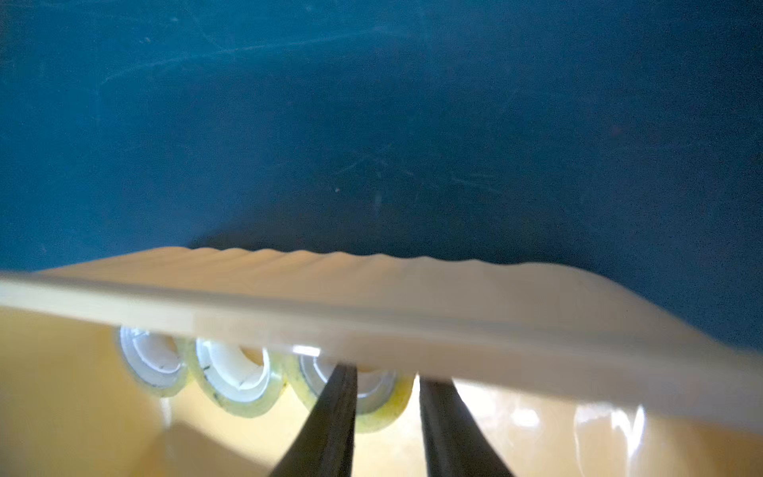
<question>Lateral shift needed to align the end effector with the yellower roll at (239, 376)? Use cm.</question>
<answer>5.5 to the left</answer>
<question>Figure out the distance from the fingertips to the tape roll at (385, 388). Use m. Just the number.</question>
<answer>0.011</answer>
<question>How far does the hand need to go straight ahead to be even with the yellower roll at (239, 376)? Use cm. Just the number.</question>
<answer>0.7</answer>
